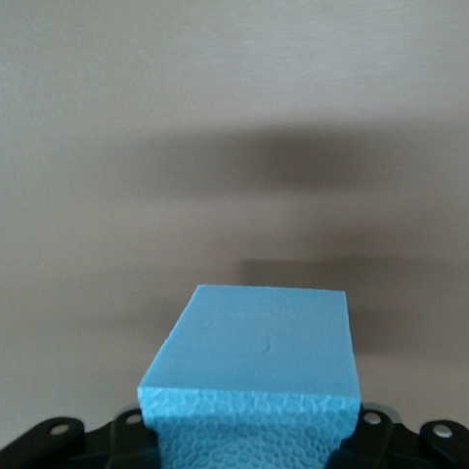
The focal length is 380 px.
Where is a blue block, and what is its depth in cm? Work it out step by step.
Position in the image: (250, 383)
Edges: (145, 377), (357, 377)
Size in pixels = 357 - 145 = 212 px
True size: about 6.1 cm
Distance = focal length * true size / size in pixels = 380 * 6.1 / 212 = 10.9 cm
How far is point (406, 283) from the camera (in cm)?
20.3
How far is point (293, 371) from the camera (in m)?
0.112
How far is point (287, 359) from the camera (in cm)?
11.7
